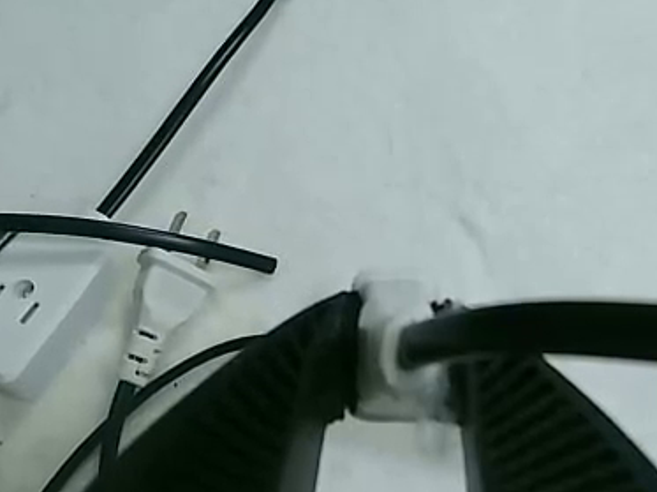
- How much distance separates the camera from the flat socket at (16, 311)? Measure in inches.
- around 9.1 inches
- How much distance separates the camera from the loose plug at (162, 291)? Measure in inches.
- around 9.2 inches
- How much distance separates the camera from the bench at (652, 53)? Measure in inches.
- around 11.0 inches
